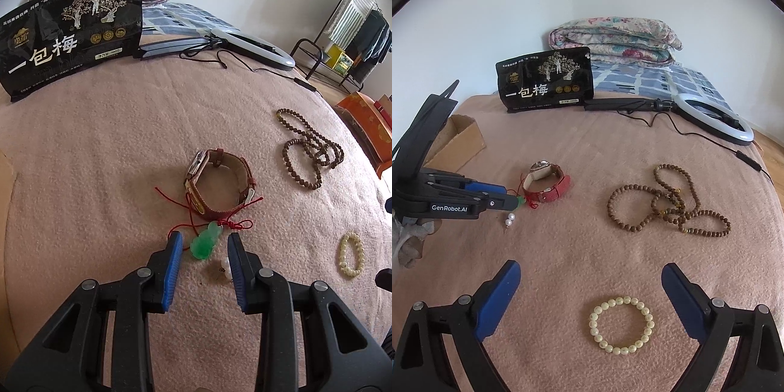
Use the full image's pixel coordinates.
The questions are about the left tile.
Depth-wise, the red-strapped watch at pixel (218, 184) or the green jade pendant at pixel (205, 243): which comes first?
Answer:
green jade pendant
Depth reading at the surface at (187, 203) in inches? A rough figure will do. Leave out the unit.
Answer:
6
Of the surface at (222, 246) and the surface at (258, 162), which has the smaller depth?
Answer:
surface at (222, 246)
